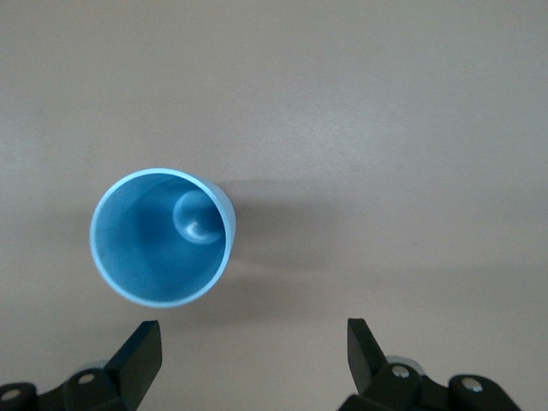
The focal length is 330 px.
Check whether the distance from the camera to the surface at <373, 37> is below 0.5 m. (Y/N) Y.
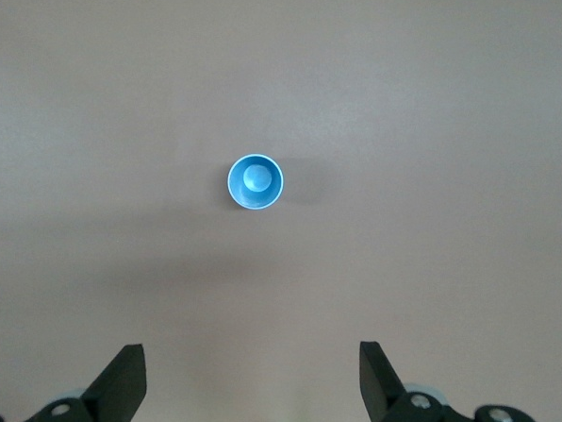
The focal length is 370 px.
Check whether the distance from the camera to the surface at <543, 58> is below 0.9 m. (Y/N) Y.
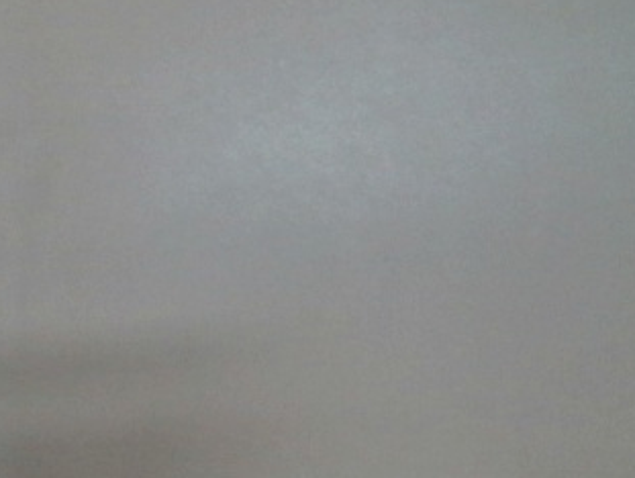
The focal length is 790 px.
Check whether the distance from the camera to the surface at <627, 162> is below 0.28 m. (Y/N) N.
